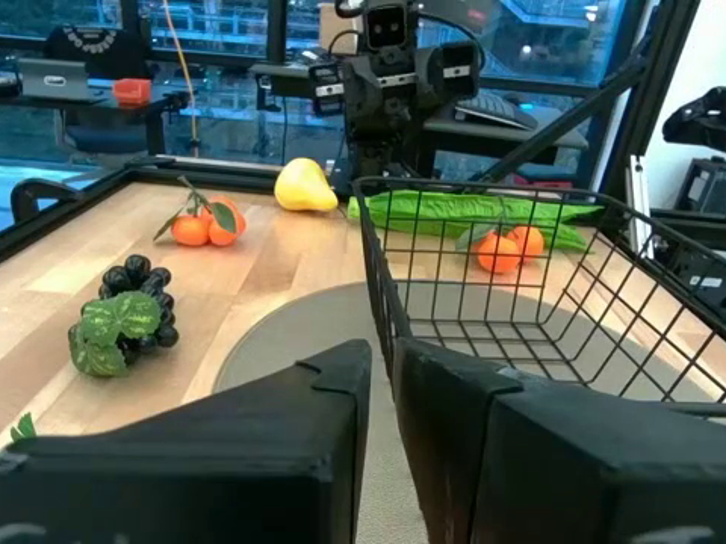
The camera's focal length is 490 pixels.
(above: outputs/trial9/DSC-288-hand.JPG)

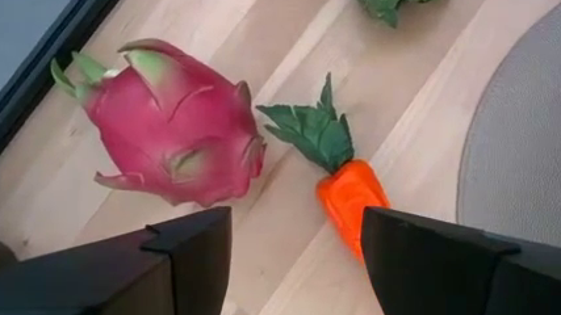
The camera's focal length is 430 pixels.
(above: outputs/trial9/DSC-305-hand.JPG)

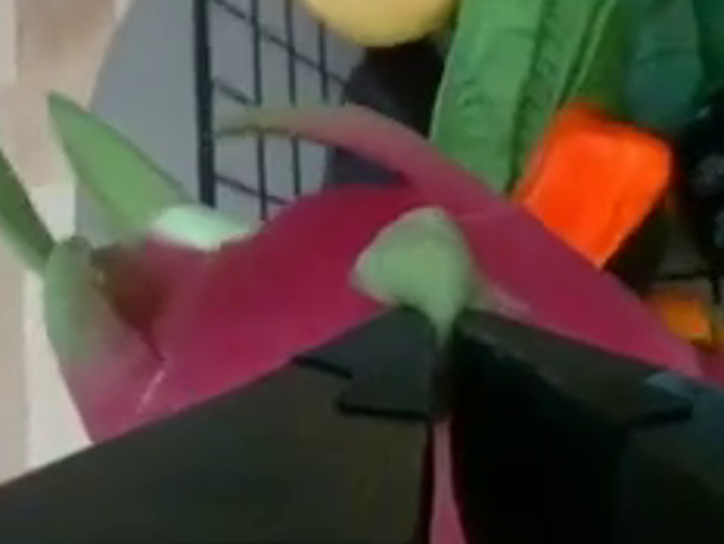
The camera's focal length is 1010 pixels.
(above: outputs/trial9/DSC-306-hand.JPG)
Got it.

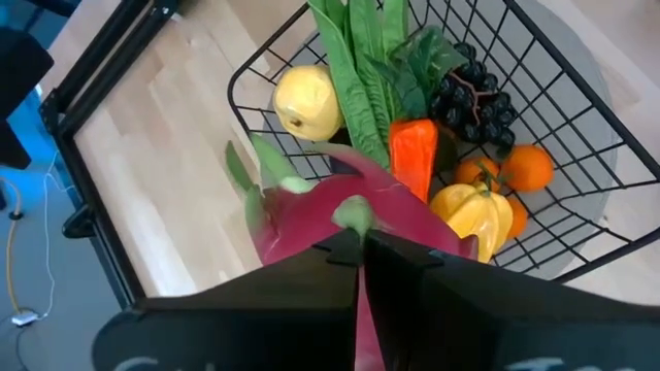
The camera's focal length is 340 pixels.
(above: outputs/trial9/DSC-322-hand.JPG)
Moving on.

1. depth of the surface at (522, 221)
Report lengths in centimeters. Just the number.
28.4
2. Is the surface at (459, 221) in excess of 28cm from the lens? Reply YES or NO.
NO
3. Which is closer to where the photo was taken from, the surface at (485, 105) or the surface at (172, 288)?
surface at (485, 105)
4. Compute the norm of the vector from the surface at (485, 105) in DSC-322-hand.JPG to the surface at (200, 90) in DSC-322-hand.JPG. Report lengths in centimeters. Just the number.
44.1
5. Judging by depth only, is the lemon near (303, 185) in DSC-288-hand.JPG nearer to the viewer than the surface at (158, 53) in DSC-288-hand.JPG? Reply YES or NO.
YES
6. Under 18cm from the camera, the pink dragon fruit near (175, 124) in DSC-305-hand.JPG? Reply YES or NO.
NO
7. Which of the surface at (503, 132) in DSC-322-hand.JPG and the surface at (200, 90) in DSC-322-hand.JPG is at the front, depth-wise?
surface at (503, 132) in DSC-322-hand.JPG
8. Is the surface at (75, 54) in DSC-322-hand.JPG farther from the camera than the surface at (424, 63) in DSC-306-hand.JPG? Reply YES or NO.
YES
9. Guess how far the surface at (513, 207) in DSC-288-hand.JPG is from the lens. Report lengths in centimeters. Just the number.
61.9
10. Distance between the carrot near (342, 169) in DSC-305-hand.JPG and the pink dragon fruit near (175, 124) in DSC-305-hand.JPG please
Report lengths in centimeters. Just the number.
11.2
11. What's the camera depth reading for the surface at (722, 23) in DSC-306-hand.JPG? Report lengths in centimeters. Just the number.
30.2
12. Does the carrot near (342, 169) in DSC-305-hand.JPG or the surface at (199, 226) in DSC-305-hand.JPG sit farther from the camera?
carrot near (342, 169) in DSC-305-hand.JPG
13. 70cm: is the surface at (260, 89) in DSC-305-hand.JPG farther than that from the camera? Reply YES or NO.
NO
